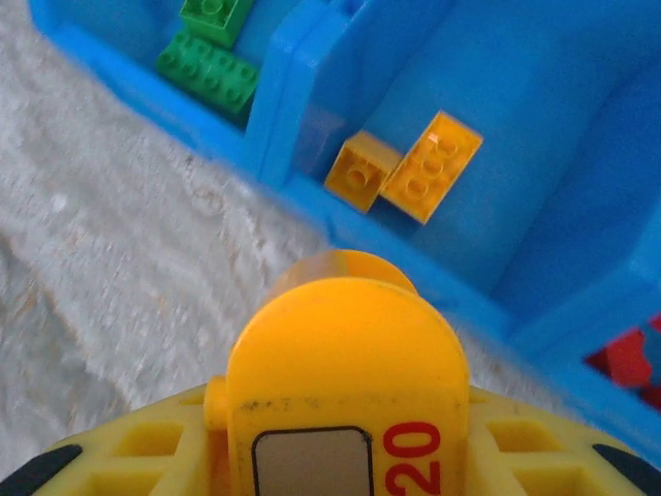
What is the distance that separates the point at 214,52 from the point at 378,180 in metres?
0.133

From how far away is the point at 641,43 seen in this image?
248mm

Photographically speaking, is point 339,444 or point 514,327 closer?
point 339,444

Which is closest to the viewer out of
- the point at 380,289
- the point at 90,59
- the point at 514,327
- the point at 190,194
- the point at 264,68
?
the point at 380,289

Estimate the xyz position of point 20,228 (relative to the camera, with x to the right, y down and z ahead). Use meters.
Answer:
(-0.193, -0.012, 0.247)

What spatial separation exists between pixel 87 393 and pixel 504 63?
33.7 centimetres

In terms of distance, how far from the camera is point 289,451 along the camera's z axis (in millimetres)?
63

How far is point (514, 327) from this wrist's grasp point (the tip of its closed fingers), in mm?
120

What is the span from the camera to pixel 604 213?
0.171 meters

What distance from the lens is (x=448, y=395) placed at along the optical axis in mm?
64

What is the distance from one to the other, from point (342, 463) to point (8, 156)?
0.986ft

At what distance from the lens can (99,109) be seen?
266mm

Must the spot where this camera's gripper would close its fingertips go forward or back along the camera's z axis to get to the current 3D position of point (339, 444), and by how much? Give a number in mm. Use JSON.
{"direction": "back", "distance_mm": 30}

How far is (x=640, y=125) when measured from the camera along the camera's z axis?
0.647ft

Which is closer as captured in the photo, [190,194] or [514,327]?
[514,327]

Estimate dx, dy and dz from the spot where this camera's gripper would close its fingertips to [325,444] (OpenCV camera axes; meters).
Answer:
(-0.002, -0.005, -0.031)

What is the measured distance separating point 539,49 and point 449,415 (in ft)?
0.980

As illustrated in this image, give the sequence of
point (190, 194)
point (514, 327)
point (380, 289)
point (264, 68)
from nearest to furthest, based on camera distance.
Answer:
point (380, 289) → point (264, 68) → point (514, 327) → point (190, 194)

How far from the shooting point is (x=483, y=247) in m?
0.248

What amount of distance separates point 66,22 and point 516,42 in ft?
0.920

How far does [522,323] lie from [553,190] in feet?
0.391

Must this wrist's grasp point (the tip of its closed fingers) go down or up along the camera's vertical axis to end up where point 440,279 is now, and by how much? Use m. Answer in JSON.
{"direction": "up", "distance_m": 0.021}

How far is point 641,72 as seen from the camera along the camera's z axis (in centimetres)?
24.7

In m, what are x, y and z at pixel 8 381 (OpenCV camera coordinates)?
(-0.184, 0.076, 0.227)

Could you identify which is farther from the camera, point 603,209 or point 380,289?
point 603,209

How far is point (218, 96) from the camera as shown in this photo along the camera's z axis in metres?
0.247

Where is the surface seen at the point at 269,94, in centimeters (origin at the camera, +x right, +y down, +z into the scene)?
(-2.6, -6.3, 16.6)
